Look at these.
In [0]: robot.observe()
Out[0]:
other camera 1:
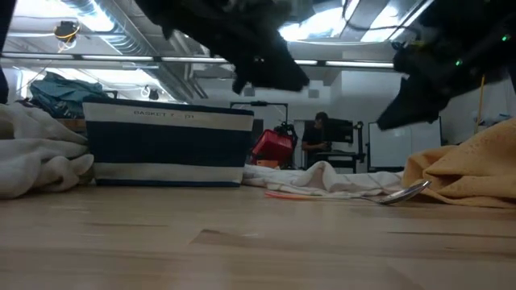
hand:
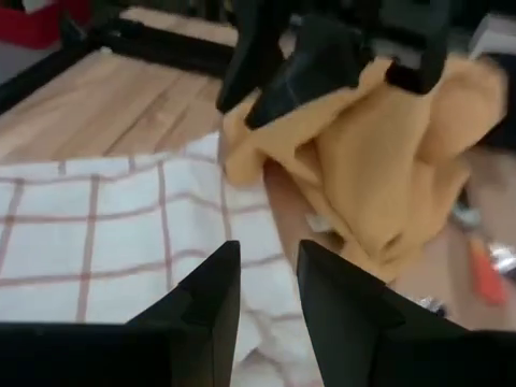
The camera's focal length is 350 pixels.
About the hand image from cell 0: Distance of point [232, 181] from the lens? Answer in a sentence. From where the picture was taken, point [232, 181] is about 34.1 centimeters away.
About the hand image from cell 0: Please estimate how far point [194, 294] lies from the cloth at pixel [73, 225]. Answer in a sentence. The cloth at pixel [73, 225] lies at a distance from point [194, 294] of about 25.6 centimeters.
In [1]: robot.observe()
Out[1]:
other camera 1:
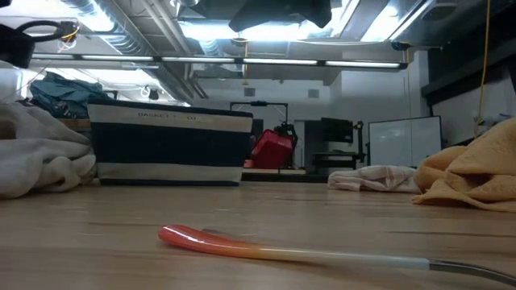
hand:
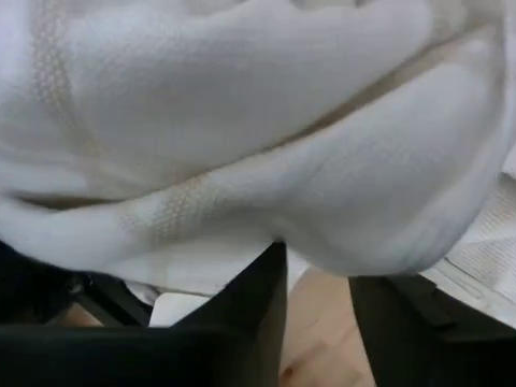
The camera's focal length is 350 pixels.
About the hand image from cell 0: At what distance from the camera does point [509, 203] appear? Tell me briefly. Point [509, 203] lies at roughly 37.9 centimeters from the camera.
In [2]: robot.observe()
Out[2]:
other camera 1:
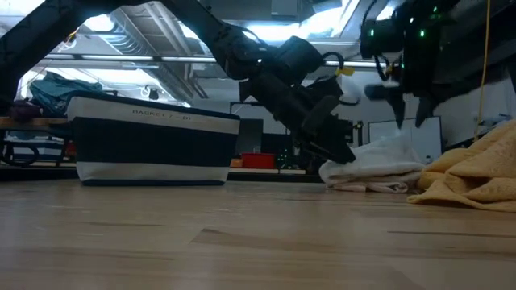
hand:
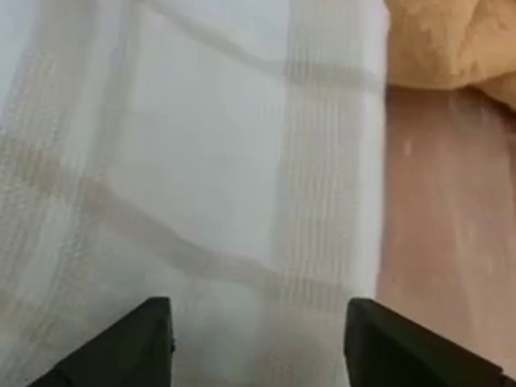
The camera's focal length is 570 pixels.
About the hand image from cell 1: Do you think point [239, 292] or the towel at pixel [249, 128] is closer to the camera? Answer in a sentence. Of point [239, 292] and the towel at pixel [249, 128], the shallower in depth is point [239, 292].
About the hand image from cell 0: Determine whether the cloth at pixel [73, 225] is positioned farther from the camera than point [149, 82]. No
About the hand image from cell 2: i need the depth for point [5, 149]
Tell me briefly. The depth of point [5, 149] is 12.8 centimeters.
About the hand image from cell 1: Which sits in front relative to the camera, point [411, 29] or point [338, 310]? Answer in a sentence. Checking point [411, 29] against point [338, 310], the one with less depth is point [411, 29].
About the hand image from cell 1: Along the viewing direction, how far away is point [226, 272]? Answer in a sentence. From where the picture was taken, point [226, 272] is about 12.1 centimeters away.
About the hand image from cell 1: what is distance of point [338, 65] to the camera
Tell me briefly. The distance between the lens and point [338, 65] is 8.6 centimeters.
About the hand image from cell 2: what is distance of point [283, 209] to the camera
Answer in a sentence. Relative to the camera, point [283, 209] sits at a depth of 14.4 centimeters.
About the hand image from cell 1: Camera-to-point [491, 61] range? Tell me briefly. The z-distance from the camera to point [491, 61] is 9.0 centimeters.
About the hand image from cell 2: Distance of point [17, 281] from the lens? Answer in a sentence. The distance between the camera and point [17, 281] comes out to 12.0 centimeters.
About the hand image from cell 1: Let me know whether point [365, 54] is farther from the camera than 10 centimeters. No
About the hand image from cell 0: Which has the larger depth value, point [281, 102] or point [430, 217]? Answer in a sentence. Between point [430, 217] and point [281, 102], the one that lies farther from the camera is point [430, 217].
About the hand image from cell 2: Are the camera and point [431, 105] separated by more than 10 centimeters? Yes
